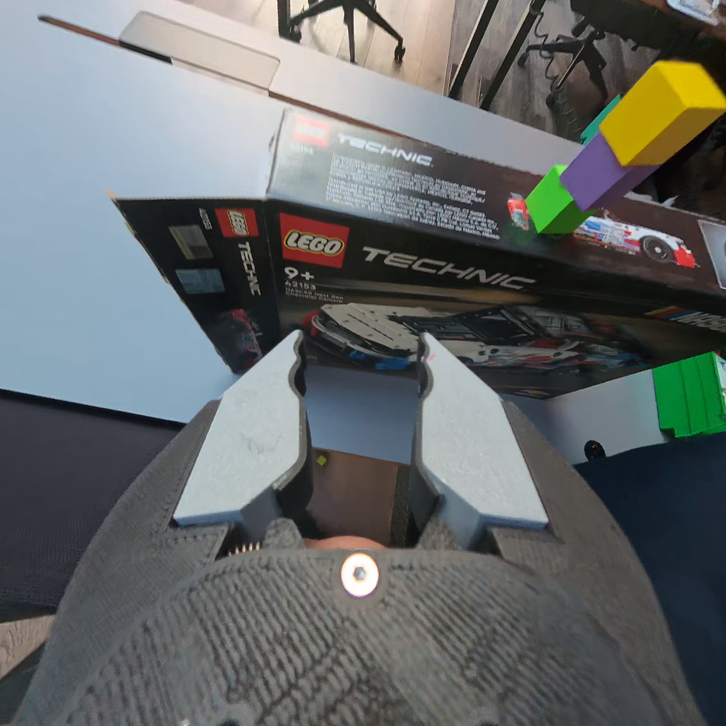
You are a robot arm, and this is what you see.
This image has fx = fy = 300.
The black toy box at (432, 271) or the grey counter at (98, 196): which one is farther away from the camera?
the grey counter
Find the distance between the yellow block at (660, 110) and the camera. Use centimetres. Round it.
~12 cm
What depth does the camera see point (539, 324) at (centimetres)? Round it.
~26 cm
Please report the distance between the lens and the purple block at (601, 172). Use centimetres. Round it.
~15 cm
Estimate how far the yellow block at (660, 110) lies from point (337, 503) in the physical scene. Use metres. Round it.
~1.09 m
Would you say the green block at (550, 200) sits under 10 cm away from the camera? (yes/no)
no
